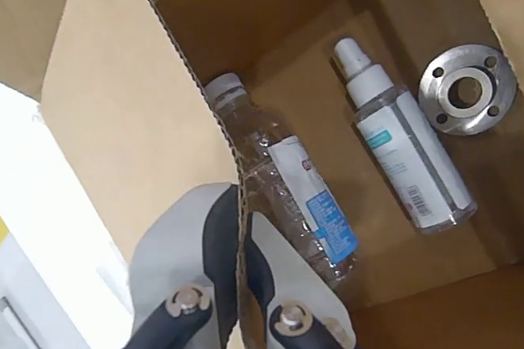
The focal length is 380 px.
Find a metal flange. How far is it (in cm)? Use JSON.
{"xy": [467, 90], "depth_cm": 23.9}
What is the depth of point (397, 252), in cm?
29.3
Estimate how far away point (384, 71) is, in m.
0.24
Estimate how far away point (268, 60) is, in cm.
29.0
